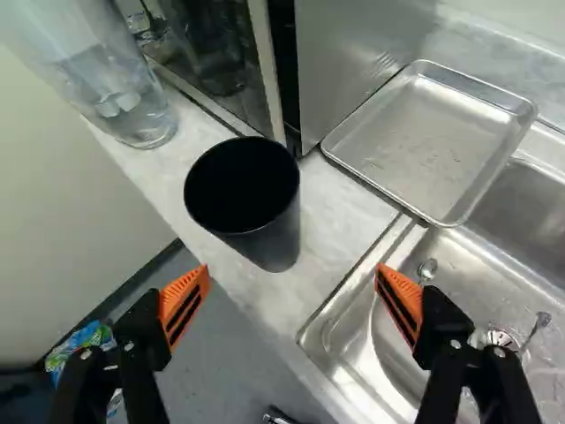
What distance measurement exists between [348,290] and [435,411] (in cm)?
20.1

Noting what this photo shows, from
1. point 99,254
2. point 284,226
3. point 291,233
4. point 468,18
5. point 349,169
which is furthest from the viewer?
point 99,254

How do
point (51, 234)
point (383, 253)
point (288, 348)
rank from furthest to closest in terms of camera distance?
point (51, 234), point (383, 253), point (288, 348)

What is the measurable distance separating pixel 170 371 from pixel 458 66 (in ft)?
5.05

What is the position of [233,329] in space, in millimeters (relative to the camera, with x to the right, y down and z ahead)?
(-295, 556, 1078)

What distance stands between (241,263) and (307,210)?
0.419 feet

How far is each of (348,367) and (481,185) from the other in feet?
1.01

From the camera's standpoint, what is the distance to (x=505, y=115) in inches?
14.64

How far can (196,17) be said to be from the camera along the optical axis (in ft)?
0.75

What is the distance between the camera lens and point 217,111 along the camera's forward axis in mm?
377

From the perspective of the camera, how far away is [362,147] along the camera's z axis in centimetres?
36.9

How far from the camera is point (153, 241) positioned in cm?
109.7

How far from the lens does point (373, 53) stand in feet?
0.99

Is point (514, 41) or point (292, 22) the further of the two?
point (514, 41)

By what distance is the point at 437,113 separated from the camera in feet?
1.29

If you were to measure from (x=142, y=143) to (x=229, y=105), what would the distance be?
0.21 metres

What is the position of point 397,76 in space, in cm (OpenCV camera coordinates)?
(20.9, -28.3, 40.8)

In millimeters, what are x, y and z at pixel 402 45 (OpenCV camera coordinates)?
(188, -296, 349)

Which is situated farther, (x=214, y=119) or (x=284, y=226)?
(x=214, y=119)

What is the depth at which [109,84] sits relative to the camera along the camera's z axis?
30.9 centimetres

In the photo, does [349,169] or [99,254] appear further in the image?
[99,254]

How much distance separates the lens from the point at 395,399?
22.8 centimetres

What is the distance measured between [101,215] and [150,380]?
99.6cm
